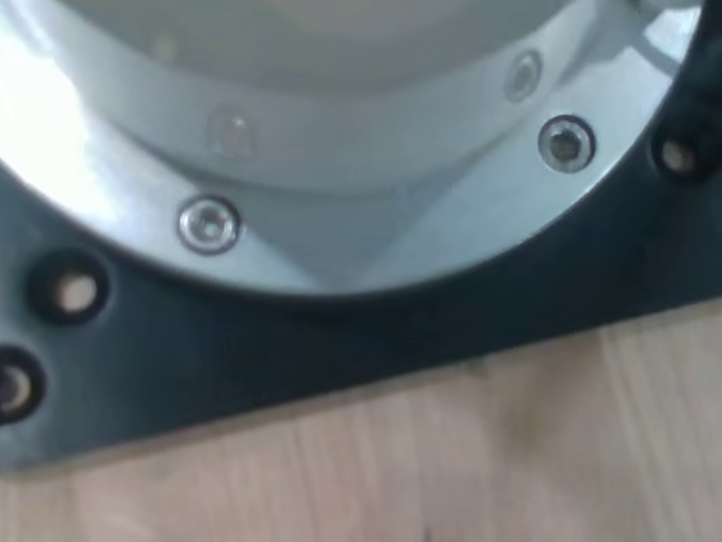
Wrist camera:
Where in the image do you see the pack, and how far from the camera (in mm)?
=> No pack in this image.
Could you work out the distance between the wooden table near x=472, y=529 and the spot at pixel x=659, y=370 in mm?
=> 40
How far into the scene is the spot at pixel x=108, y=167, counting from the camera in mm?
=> 160
